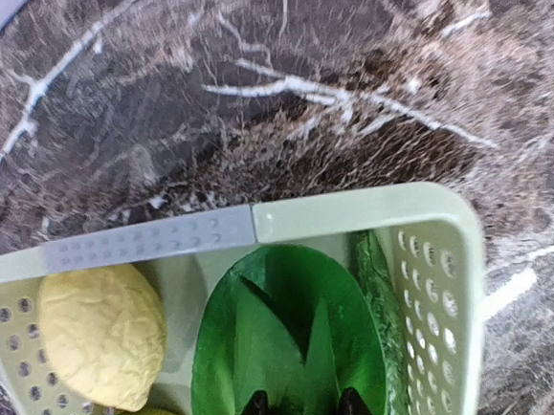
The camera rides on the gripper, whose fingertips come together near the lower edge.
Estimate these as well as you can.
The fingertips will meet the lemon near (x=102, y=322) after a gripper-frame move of 0.09 metres to the left, 0.00 metres up and 0.03 metres forward.
